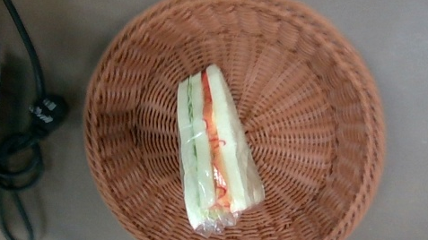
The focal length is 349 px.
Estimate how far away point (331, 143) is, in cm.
36.8
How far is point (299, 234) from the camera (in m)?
0.372
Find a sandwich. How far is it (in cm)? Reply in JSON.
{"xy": [215, 152], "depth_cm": 29.4}
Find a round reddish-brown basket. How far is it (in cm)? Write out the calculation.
Pixel: (313, 101)
Edges: (84, 133), (383, 133)
Apparent size = 383 - 84 = 299 px
Actual size ≈ 29.0 cm
Distance from the camera = focal length · actual size / apparent size = 349 · 29.0 / 299 = 33.8 cm
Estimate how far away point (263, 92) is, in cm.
35.6
